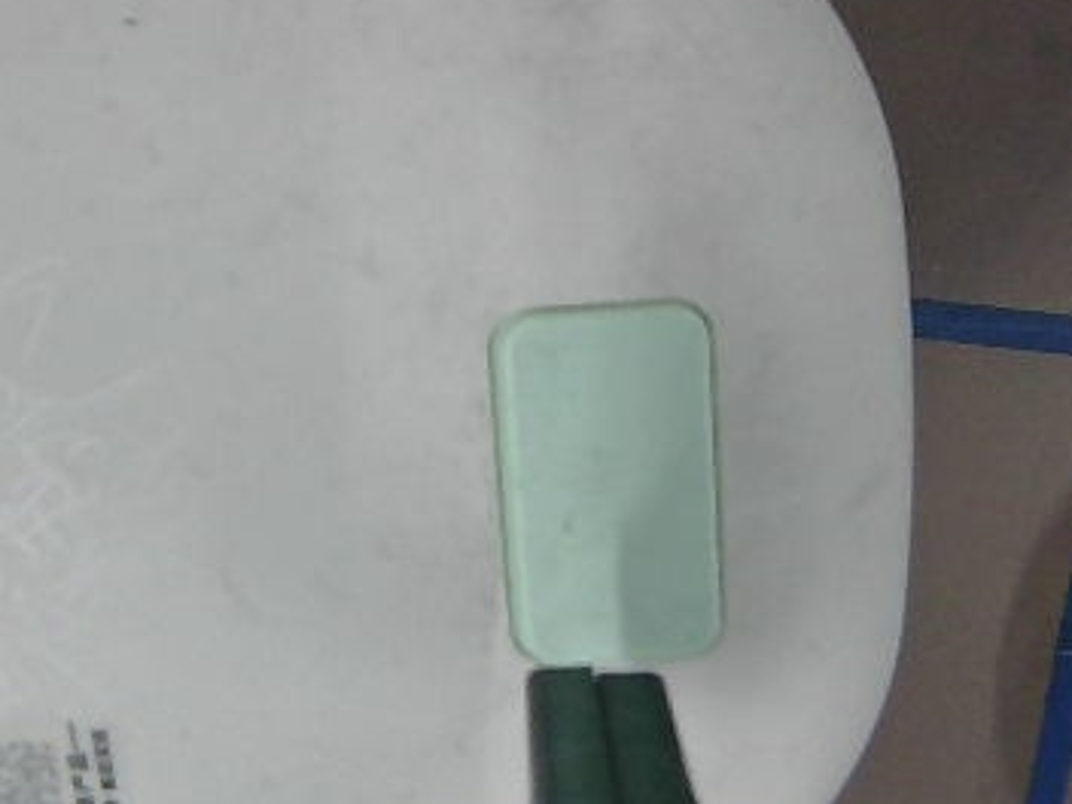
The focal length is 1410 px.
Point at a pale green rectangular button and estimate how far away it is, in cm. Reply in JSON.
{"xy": [601, 391], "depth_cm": 16.4}
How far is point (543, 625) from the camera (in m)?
0.170
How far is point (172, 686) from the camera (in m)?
0.174
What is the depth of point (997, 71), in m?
0.333
